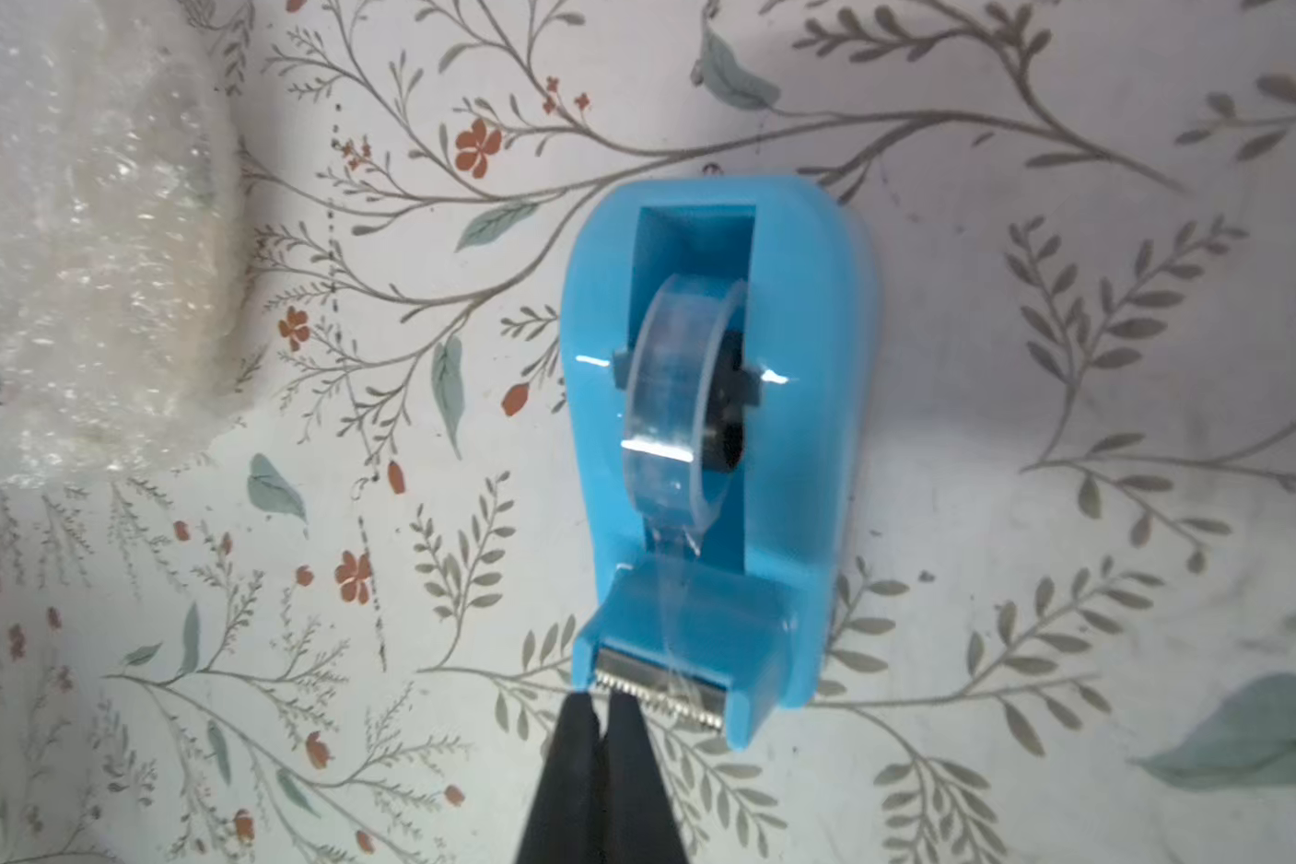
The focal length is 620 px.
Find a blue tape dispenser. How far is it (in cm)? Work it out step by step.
Location: (746, 340)
Edge pixels: (668, 709), (736, 178)
Apparent span = sqrt((736 - 668)**2 + (709 - 178)**2) = 535 px
Actual span ~ 8.9 cm
Distance = focal length * actual span / apparent span = 620 * 8.9 / 535 = 10.3 cm
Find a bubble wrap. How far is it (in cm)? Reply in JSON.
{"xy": [28, 221], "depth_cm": 19.5}
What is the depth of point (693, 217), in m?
0.111
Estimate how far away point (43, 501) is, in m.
0.291
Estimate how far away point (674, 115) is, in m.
0.152
